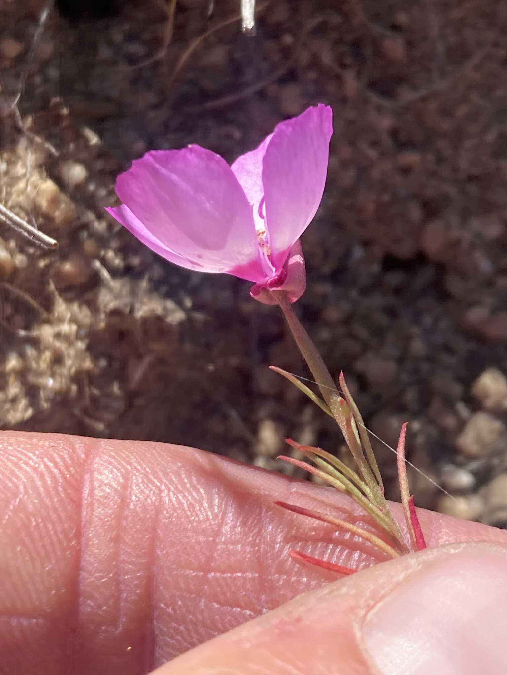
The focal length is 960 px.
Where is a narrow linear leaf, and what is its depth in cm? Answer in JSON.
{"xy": [342, 526], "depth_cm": 7.4}
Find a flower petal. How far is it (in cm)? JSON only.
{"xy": [294, 176], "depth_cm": 6.6}
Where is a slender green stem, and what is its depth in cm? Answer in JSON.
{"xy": [312, 360], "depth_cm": 7.2}
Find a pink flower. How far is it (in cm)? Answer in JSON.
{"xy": [232, 205], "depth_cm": 6.7}
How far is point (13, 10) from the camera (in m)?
0.100
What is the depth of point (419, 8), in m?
0.096
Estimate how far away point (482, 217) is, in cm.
9.4
